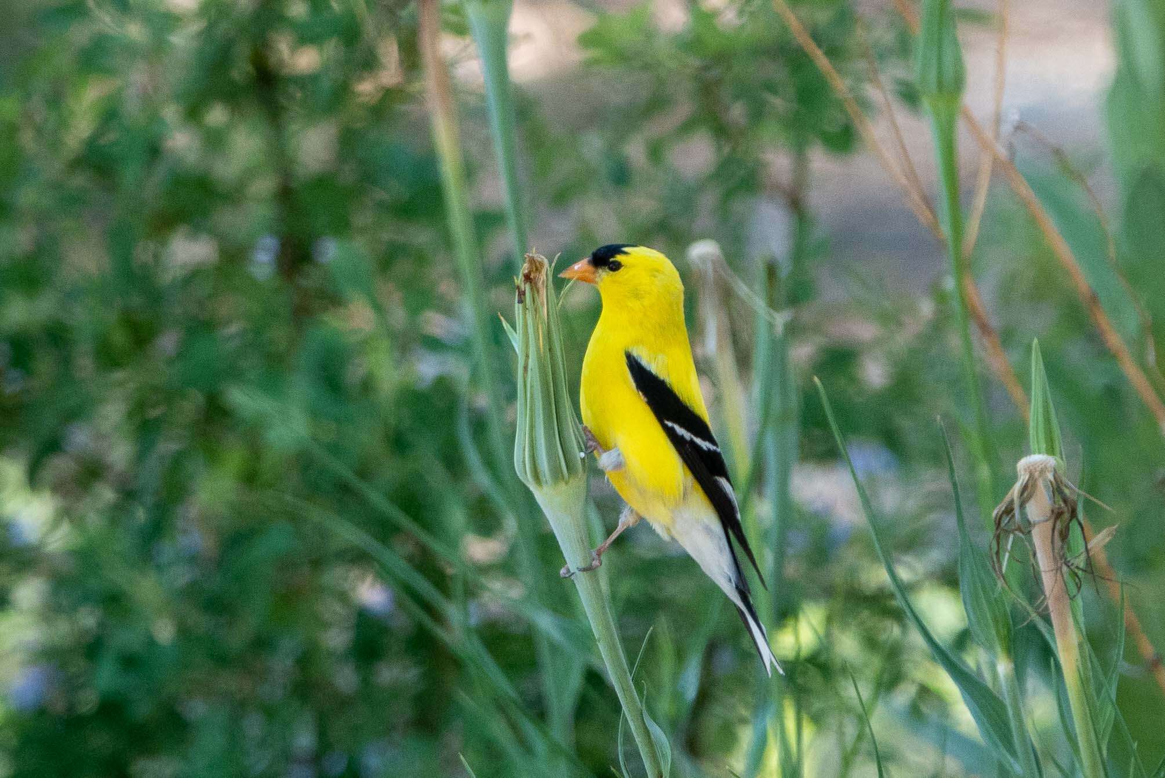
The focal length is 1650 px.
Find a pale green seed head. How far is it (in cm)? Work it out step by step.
Position in the image: (543, 384)
Edge pixels: (531, 254), (550, 487)
Size in the image = √((550 − 531)² + (487 − 254)²) = 234 px
Real size ≈ 5.4 cm
Distance from the camera = focal length × real size ÷ size in the image = 1650 × 5.4 ÷ 234 = 38.1 cm
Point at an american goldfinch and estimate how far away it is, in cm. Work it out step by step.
Position in the image: (659, 422)
Edge pixels: (600, 247), (771, 673)
Size in the image = √((771 − 600)² + (673 − 247)²) = 459 px
Real size ≈ 13.2 cm
Distance from the camera = focal length × real size ÷ size in the image = 1650 × 13.2 ÷ 459 = 47.5 cm
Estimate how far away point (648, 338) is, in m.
0.477
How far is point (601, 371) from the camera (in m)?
0.467
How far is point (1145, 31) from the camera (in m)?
0.592
